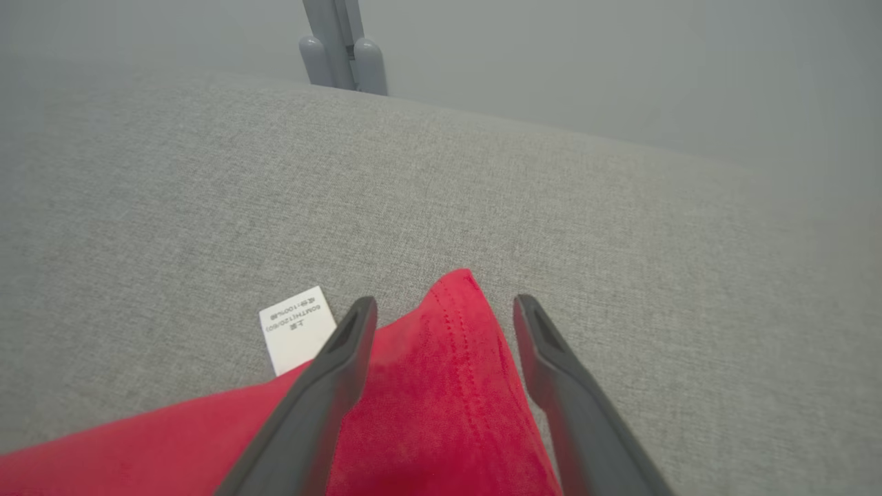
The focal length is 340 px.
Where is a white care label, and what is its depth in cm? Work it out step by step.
Position in the image: (298, 324)
Edges: (266, 344), (332, 315)
Span in the image = sqrt((332 - 266)^2 + (344 - 315)^2) = 72 px
Actual span ≈ 2.7 cm
Depth = focal length * actual span / span in the image = 340 * 2.7 / 72 = 12.8 cm
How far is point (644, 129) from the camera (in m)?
0.456
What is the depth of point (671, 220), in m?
0.165
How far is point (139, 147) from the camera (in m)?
0.194
